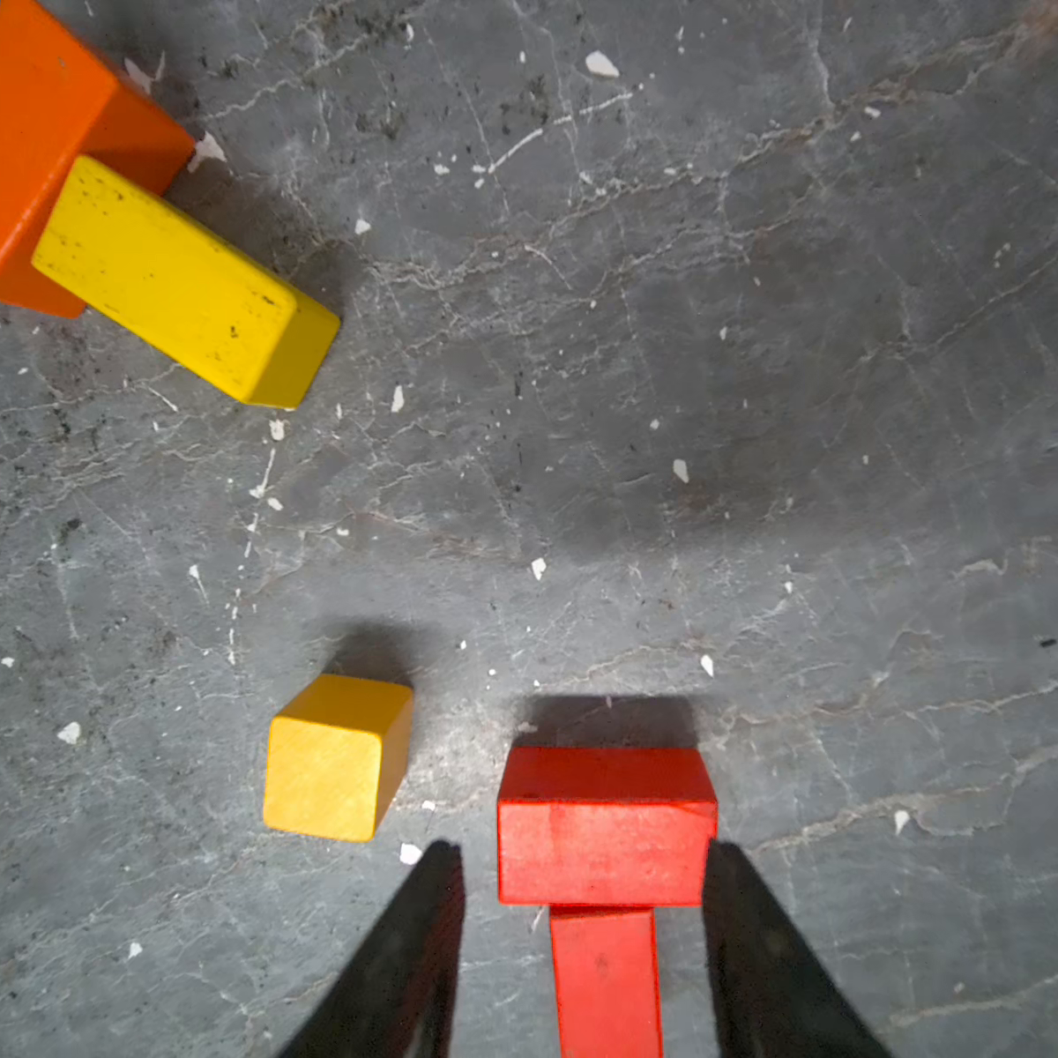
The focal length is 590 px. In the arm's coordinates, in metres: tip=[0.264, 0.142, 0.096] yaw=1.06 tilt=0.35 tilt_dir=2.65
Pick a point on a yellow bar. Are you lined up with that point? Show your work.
Yellow bar: at (179, 279)
Going straight down, the gripper lands at: (602, 672)
Gap right in the image ≈ -0.101 m
Gap up in the image ≈ 0.100 m
Image right, in the arm's axes = (cos(yaw), sin(yaw)) = (cos(1.06), sin(1.06)) = (0.489, 0.872)
Image up, in the arm's axes = (-sin(yaw), cos(yaw)) = (-0.872, 0.489)
Move = gap right · image right + gap up · image up = -0.101 · (0.489, 0.872) + 0.100 · (-0.872, 0.489) = (-0.137, -0.039) m
Goal = tip + move = (0.264, 0.142) + (-0.137, -0.039) = (0.127, 0.103) m
Length of the move = √((-0.137)² + (-0.039)²) = 0.142 m
Lined up (within 0.02 m)? 0.142 ≥ 0.02, so no
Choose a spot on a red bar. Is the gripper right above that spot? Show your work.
Red bar: at (603, 979)
Going straight down, the gripper lands at: (602, 672)
Gap right in the image ≈ 0.001 m
Gap up in the image ≈ -0.074 m
Image right, in the arm's axes = (cos(yaw), sin(yaw)) = (cos(1.06), sin(1.06)) = (0.489, 0.872)
Image up, in the arm's axes = (-sin(yaw), cos(yaw)) = (-0.872, 0.489)
Move = gap right · image right + gap up · image up = 0.001 · (0.489, 0.872) + (-0.074) · (-0.872, 0.489) = (0.065, -0.035) m
Goal = tip + move = (0.264, 0.142) + (0.065, -0.035) = (0.329, 0.107) m
Length of the move = √(0.065² + (-0.035)²) = 0.074 m
Lined up (within 0.02 m)? 0.074 ≥ 0.02, so no
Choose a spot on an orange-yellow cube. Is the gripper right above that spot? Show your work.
Orange-yellow cube: at (336, 756)
Going straight down, the gripper lands at: (602, 672)
Gap right in the image ≈ -0.069 m
Gap up in the image ≈ -0.011 m
Image right, in the arm's axes = (cos(yaw), sin(yaw)) = (cos(1.06), sin(1.06)) = (0.489, 0.872)
Image up, in the arm's axes = (-sin(yaw), cos(yaw)) = (-0.872, 0.489)
Move = gap right · image right + gap up · image up = -0.069 · (0.489, 0.872) + (-0.011) · (-0.872, 0.489) = (-0.024, -0.066) m
Goal = tip + move = (0.264, 0.142) + (-0.024, -0.066) = (0.240, 0.076) m
Length of the move = √((-0.024)² + (-0.066)²) = 0.070 m
Lined up (within 0.02 m)? 0.070 ≥ 0.02, so no
